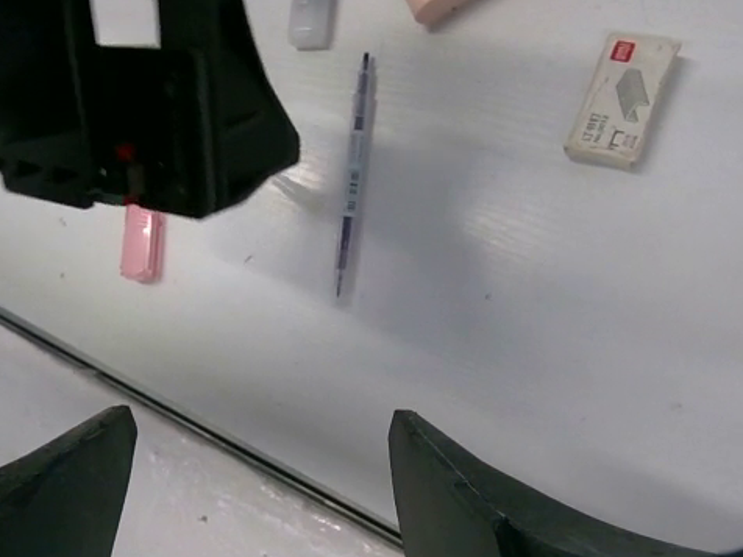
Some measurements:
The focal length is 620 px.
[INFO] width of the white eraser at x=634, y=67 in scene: 2.9 centimetres
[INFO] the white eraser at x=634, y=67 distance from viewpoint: 27.3 centimetres
